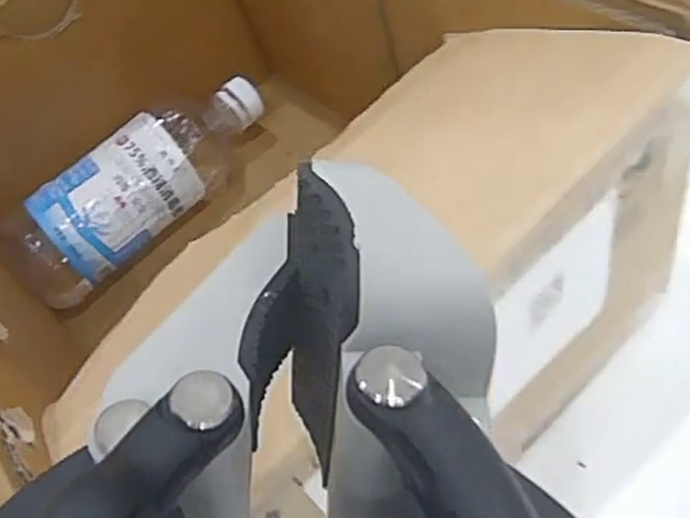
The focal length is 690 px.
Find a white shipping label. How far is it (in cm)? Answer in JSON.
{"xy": [558, 294], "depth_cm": 22.8}
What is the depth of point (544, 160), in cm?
20.8
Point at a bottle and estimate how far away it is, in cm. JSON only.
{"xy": [163, 163], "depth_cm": 41.0}
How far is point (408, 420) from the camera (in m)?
0.08
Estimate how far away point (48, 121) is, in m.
0.42
